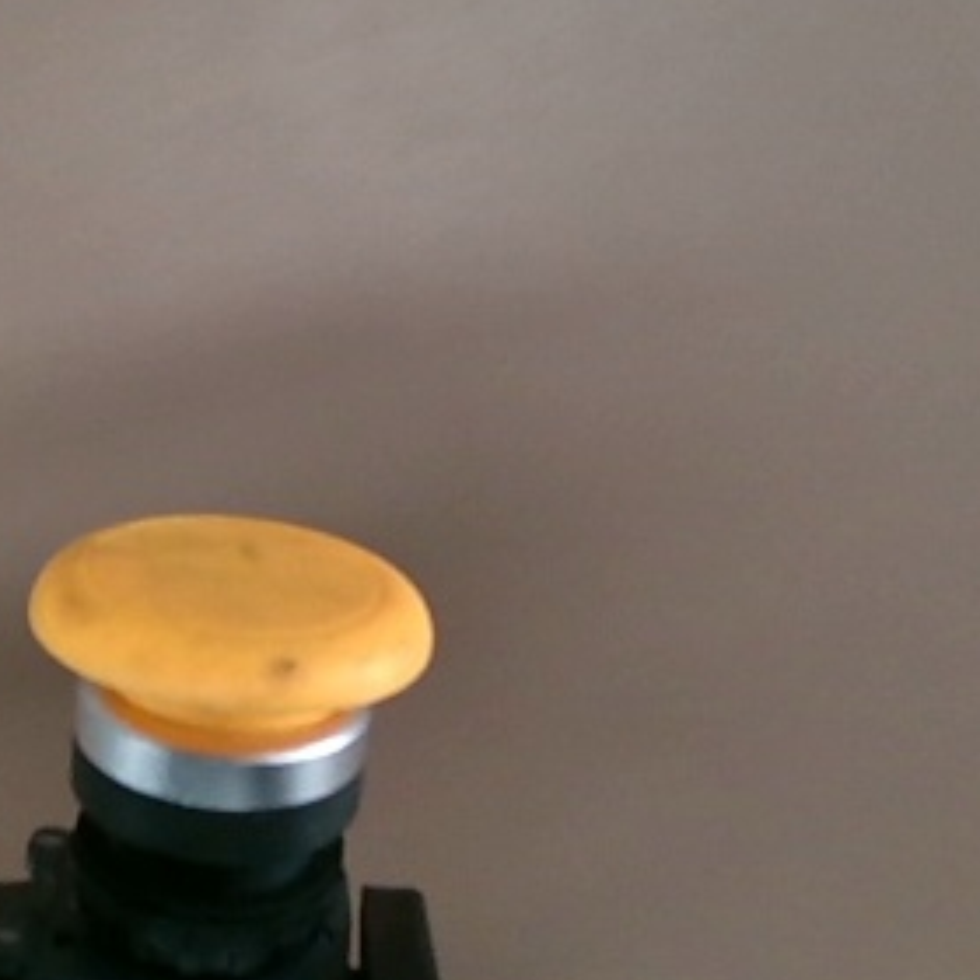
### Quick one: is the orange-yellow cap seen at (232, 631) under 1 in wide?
No

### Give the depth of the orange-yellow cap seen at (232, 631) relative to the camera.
It's roughly 131 mm from the lens.

